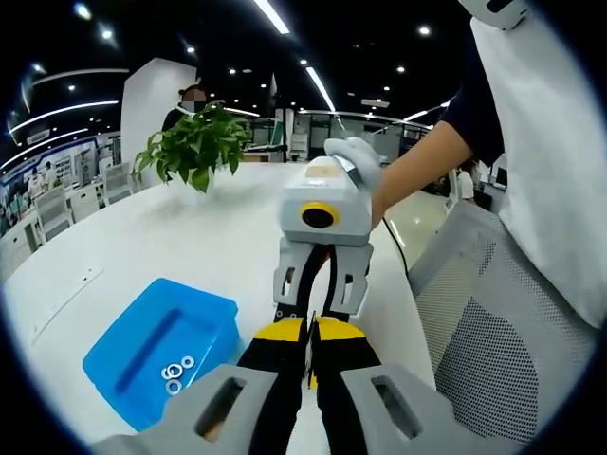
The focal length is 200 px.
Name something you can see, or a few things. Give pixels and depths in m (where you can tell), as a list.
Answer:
- grey mesh office chair (493, 332)
- leafy green potted plant (194, 146): 0.431 m

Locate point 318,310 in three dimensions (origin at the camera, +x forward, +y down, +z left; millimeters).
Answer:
(246, 107, -14)

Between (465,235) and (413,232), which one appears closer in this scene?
(465,235)

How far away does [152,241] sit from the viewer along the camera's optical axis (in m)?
0.370

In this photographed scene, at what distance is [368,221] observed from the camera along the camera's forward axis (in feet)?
0.492

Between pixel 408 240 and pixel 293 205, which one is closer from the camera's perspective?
pixel 293 205

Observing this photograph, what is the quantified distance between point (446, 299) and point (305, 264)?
23.2 centimetres

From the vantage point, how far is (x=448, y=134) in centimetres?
20.2

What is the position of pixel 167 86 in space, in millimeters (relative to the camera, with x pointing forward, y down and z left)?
(1927, -2209, 2176)

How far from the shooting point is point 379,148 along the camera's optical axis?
4.919m

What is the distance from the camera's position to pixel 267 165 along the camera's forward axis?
1554 mm

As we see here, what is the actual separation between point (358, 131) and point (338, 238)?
18.478 ft

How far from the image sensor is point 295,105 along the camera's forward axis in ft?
15.686

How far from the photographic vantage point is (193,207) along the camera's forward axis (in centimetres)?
58.7

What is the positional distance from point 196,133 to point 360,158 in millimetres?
511

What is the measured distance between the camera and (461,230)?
0.244 meters

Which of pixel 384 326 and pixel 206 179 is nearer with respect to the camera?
pixel 384 326

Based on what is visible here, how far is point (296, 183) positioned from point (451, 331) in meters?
0.273
